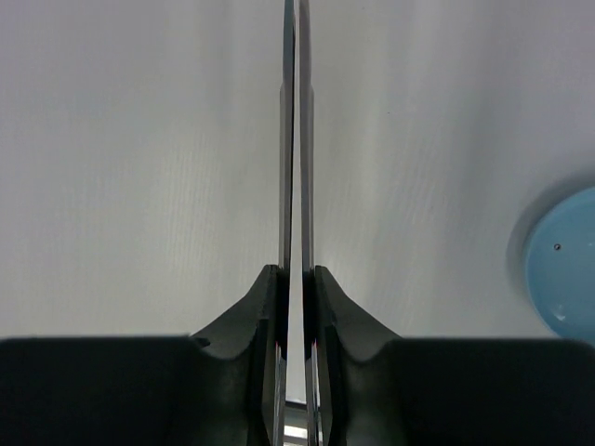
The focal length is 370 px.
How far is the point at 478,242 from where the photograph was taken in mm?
256

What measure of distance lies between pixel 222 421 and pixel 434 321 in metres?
0.250

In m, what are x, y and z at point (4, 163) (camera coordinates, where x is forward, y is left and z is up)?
(0.264, 0.218, 0.047)

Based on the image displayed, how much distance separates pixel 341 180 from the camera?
252 millimetres

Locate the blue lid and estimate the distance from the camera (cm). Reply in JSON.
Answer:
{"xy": [563, 269], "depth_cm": 25.1}

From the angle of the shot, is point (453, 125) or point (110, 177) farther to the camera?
point (110, 177)

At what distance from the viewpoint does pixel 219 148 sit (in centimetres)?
25.2

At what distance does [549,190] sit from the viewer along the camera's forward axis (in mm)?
244

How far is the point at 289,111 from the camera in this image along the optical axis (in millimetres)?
243

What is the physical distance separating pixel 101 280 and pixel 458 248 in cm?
27.0

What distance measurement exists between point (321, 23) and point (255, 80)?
2.15 inches

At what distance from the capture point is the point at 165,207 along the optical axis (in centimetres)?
26.5

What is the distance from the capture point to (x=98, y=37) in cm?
24.0

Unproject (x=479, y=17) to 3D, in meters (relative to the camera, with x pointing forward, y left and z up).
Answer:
(0.223, -0.110, 0.130)

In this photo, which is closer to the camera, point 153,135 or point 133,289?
point 153,135

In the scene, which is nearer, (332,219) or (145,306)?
(332,219)

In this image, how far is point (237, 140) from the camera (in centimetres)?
25.0

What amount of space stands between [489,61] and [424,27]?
47 mm
